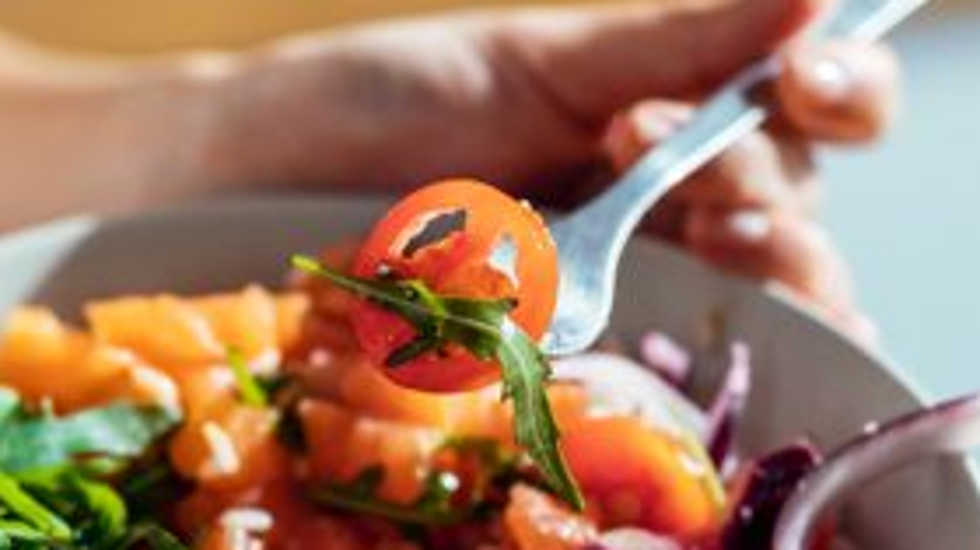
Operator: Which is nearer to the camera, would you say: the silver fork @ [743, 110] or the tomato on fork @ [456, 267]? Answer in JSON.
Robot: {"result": "tomato on fork"}
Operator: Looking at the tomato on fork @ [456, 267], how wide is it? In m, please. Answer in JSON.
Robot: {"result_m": 0.031}
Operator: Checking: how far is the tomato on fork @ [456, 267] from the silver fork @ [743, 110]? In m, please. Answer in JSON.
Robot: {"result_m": 0.124}
